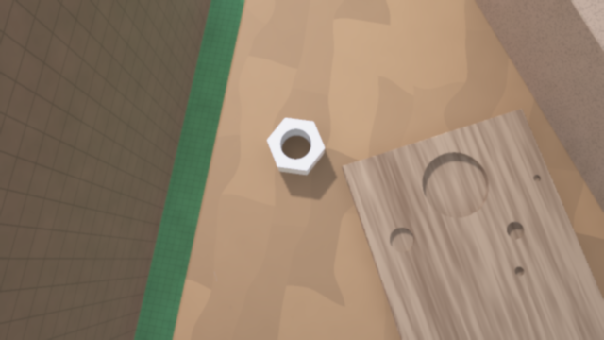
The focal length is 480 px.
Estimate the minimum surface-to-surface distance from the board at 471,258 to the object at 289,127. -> 1.8 centimeters
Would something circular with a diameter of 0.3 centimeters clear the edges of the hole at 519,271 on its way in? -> yep
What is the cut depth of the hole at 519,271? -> 0.4 centimeters
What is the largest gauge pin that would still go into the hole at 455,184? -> 5.1 centimeters
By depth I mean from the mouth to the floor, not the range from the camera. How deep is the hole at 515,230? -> 0.6 centimeters
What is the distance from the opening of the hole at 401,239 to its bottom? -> 0.4 centimeters
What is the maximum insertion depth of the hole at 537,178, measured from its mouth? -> 0.3 centimeters
